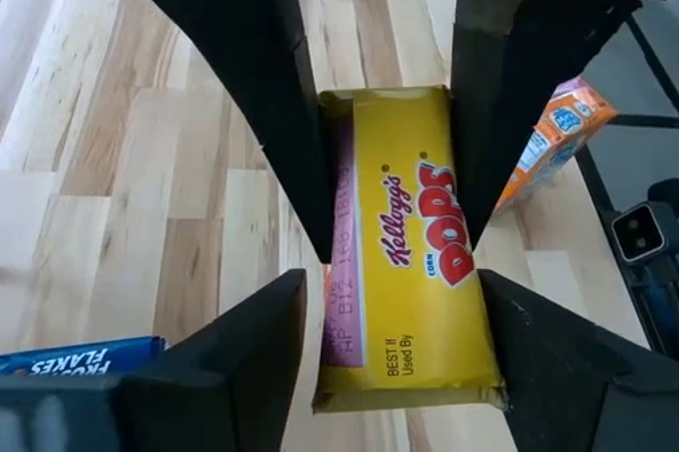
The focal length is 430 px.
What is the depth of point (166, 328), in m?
0.305
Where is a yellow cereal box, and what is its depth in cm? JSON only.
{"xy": [408, 357], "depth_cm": 8.0}
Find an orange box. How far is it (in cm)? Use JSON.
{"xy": [576, 115], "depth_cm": 31.2}
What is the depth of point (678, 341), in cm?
37.8
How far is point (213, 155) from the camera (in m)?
0.381
